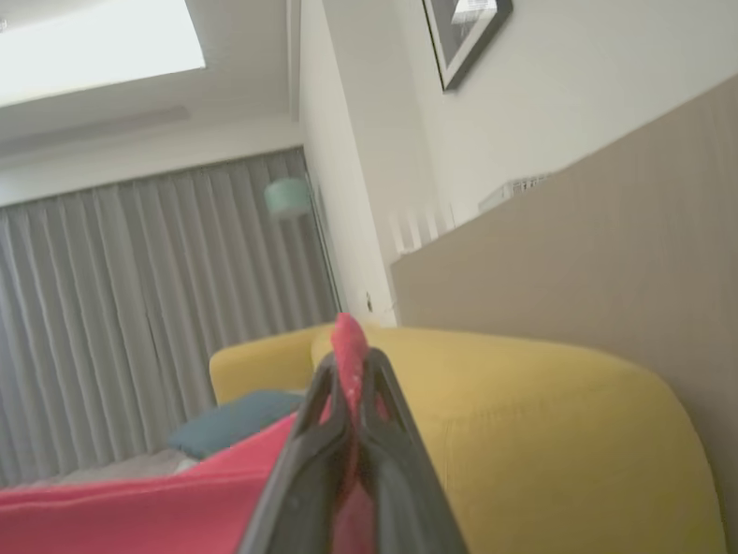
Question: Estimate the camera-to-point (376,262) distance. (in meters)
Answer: 1.91 m.

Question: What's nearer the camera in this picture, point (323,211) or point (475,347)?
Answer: Point (475,347).

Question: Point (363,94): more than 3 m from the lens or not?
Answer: No.

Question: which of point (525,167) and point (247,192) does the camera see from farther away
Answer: Point (247,192).

